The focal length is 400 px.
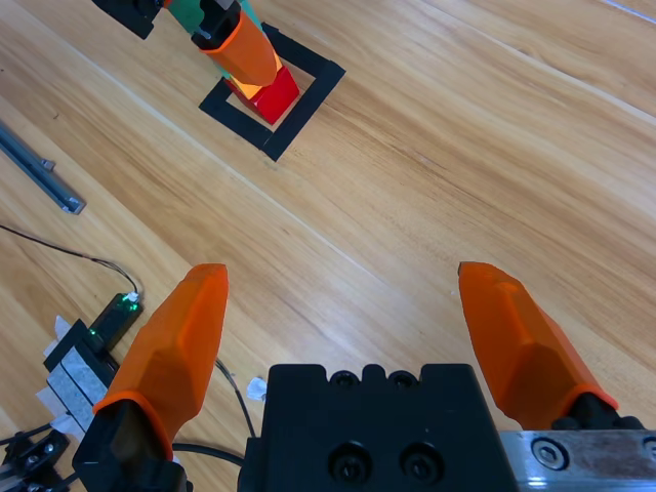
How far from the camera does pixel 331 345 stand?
322mm

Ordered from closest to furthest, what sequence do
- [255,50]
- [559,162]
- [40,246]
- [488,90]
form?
[255,50], [559,162], [488,90], [40,246]

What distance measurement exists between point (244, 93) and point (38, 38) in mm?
309

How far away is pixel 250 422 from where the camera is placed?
1.069 ft

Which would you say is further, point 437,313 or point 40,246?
point 40,246

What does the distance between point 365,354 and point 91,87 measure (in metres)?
0.388

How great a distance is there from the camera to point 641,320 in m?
0.277

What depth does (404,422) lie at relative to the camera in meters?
0.072

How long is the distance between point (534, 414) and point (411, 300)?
0.212m

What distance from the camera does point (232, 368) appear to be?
337 millimetres

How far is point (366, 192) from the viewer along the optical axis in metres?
0.334

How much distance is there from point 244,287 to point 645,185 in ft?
1.042

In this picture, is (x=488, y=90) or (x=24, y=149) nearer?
(x=488, y=90)

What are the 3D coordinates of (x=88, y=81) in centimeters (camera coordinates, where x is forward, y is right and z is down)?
(41.9, -25.2, -18.2)

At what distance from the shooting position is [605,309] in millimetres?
283

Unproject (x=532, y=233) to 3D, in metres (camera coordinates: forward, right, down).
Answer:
(0.301, 0.154, -0.016)

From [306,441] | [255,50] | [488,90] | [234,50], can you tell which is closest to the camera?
[306,441]

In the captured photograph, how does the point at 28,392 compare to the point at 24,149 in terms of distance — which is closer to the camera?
the point at 28,392

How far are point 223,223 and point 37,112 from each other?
263 millimetres

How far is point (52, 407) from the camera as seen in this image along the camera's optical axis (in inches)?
14.42

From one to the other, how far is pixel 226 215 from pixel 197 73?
0.493 feet

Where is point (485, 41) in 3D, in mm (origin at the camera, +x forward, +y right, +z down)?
(331, 131, -177)

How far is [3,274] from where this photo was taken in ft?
1.326
